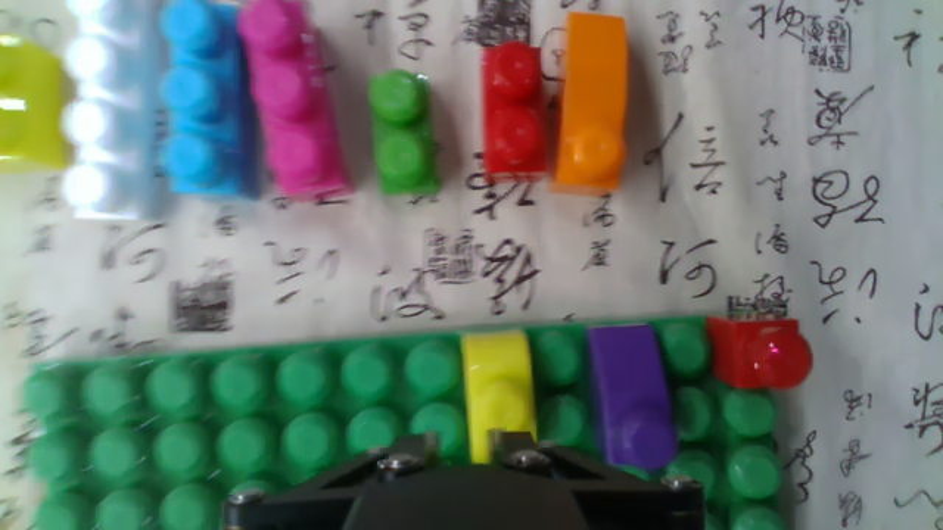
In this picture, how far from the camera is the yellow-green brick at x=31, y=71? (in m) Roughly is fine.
0.33 m

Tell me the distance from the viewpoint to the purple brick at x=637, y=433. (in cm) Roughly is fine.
30 cm

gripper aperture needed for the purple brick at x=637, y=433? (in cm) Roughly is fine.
3 cm

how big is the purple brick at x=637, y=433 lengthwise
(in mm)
66 mm

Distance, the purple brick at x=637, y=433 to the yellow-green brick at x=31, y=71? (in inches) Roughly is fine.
14 in

